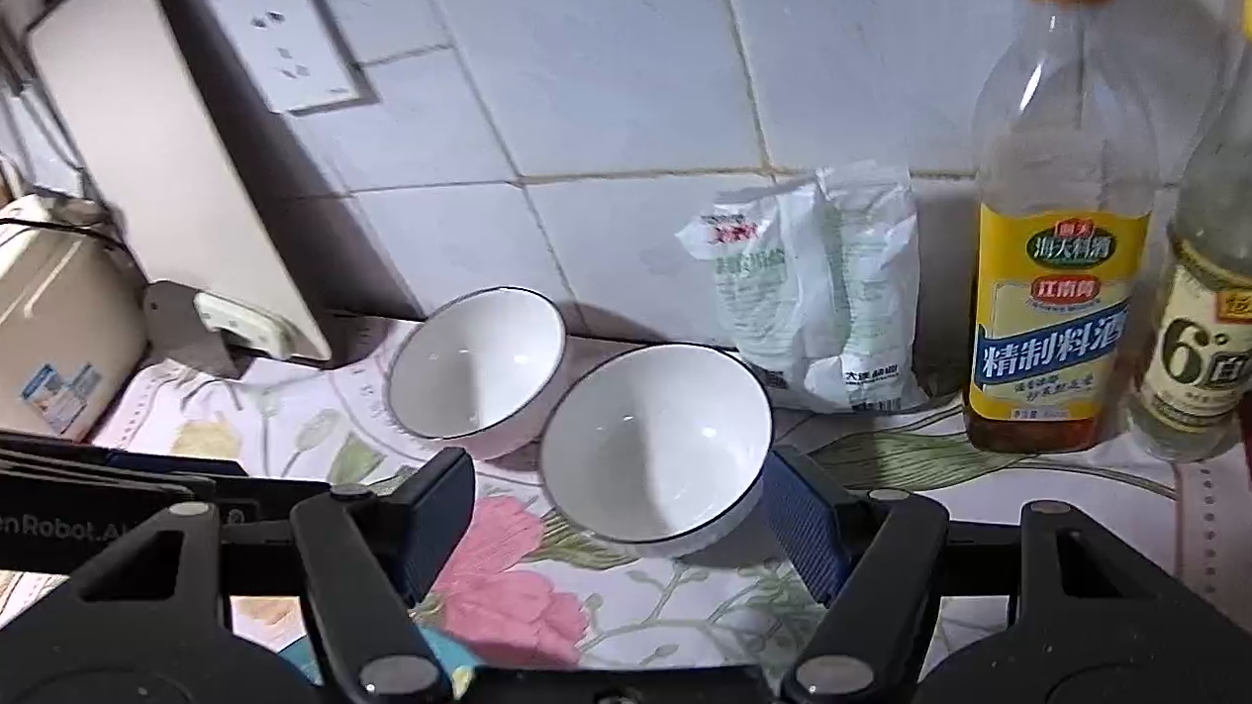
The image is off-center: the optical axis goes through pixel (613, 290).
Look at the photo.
### Assuming the axes x right, y down, z forward, what is the location of the white packet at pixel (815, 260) in cm relative to the camera?
(9.4, -1.8, 33.8)

### Relative to the camera, what is the 3D location of the wall socket? Give three values in cm along the axes x right, y down, z forward.
(-20.1, -16.5, 38.3)

